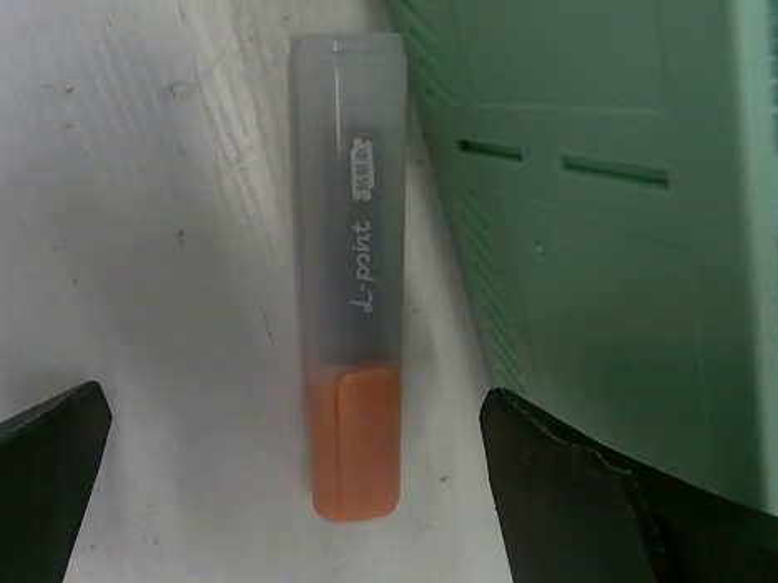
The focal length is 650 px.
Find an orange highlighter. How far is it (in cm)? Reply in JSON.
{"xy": [349, 78], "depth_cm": 13.7}
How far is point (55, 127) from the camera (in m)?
0.130
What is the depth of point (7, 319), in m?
0.141
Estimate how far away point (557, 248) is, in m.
0.115
